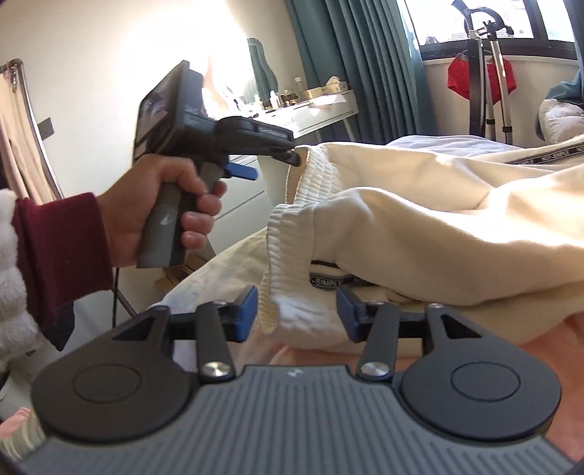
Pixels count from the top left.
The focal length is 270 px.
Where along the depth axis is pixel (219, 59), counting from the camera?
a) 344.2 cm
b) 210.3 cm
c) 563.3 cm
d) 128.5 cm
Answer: d
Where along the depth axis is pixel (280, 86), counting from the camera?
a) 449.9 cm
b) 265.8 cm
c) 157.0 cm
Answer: c
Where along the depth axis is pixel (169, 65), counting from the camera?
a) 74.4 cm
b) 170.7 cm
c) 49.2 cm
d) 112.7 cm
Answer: d
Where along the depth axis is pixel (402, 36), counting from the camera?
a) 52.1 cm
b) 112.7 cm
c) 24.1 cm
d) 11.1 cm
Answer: b
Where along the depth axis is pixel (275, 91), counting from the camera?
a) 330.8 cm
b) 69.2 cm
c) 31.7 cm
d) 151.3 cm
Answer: d
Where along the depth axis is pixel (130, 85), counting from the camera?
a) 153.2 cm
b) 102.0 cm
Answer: b
